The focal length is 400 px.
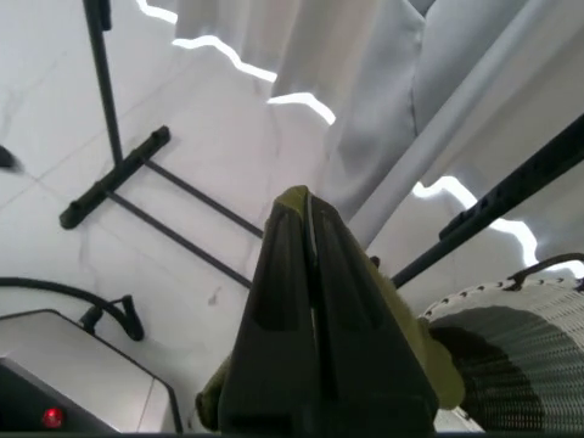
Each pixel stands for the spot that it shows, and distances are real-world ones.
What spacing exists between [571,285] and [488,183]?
675 mm

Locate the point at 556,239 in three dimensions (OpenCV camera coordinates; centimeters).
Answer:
(81.4, 6.2, 125.2)

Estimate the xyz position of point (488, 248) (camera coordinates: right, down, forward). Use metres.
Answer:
(0.617, 0.095, 1.274)

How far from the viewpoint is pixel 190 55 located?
1.355 meters

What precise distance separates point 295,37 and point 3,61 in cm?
90.5

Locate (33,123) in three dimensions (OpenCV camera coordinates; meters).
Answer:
(-0.736, -0.272, 1.066)

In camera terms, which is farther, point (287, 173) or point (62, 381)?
point (287, 173)

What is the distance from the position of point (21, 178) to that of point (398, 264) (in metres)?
1.047

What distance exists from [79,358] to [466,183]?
120.2cm

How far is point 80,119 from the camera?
111.2 cm

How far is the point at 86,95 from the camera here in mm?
1163

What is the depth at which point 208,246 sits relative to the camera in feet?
3.343

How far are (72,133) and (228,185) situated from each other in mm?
470

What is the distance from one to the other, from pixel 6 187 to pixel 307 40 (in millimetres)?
945

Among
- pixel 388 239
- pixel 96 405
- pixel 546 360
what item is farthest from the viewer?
pixel 388 239

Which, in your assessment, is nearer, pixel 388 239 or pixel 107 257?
pixel 107 257

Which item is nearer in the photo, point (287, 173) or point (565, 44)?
point (565, 44)

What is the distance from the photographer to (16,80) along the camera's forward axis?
3.679ft

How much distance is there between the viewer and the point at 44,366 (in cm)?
55.3

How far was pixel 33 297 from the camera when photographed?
0.846 m

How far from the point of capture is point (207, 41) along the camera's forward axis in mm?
1390

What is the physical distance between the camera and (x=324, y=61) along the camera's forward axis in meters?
1.254

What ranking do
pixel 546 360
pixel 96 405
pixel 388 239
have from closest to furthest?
pixel 96 405, pixel 546 360, pixel 388 239
